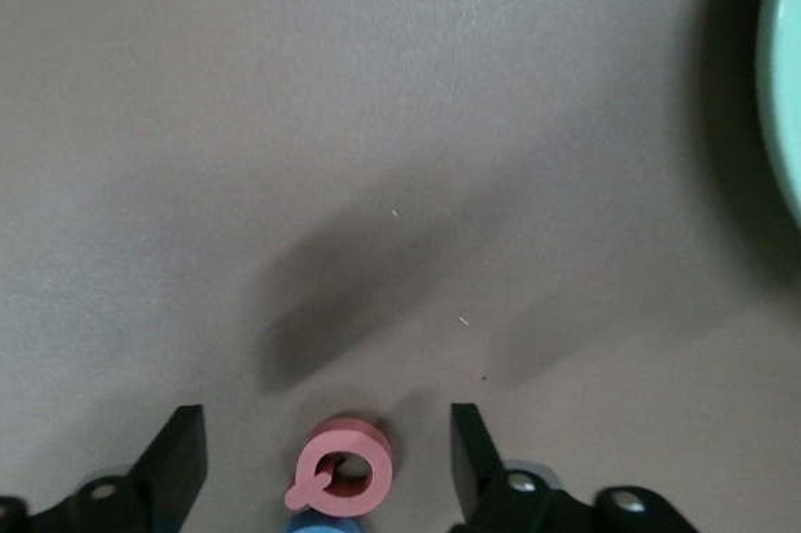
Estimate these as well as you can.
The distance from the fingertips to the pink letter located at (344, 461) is 0.03 meters.
